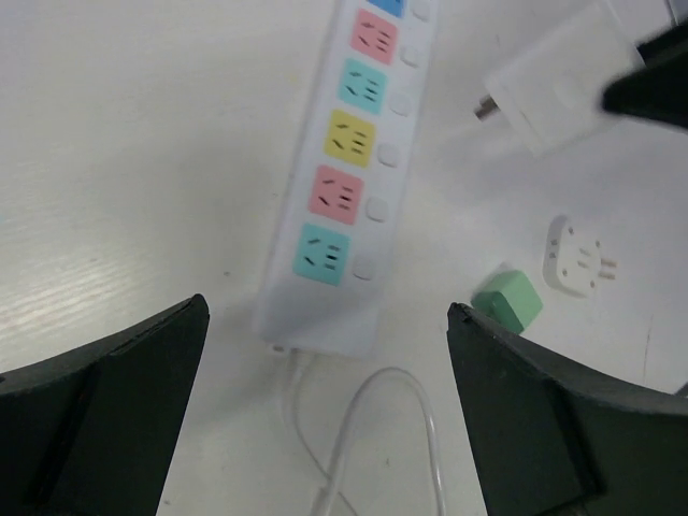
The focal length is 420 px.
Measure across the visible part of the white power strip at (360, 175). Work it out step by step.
Real size ≈ 8.0 cm
Opposite edges: (295, 162), (404, 185)
Apparent size = √((404 − 295)² + (185 − 162)²) = 111 px
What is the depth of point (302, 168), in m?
0.275
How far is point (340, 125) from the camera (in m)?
0.288
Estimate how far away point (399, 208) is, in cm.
30.0
